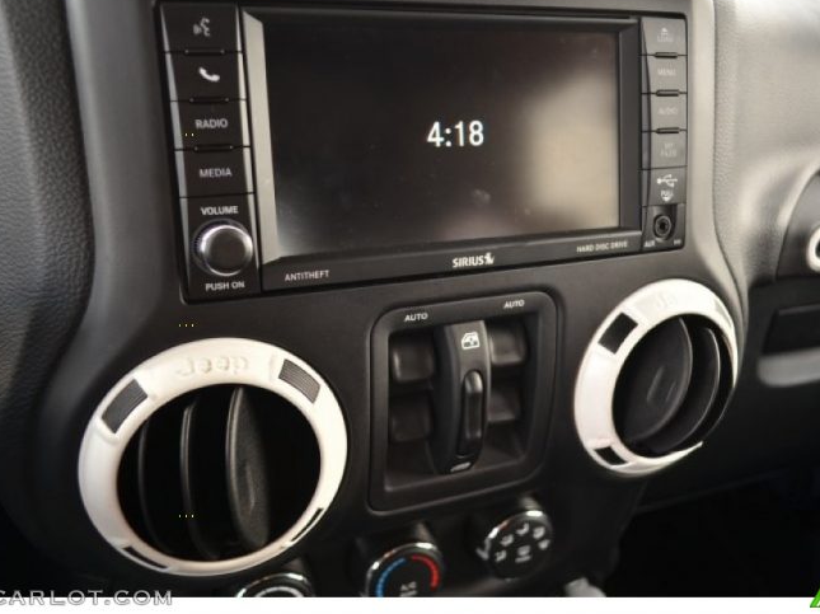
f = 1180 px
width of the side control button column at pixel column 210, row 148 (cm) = 2.7
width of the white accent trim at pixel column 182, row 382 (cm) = 10.4
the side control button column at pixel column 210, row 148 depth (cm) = 44.2
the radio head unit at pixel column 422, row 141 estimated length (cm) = 20.4
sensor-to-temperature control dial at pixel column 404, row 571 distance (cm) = 54.4
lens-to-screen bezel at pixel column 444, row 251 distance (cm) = 48.8
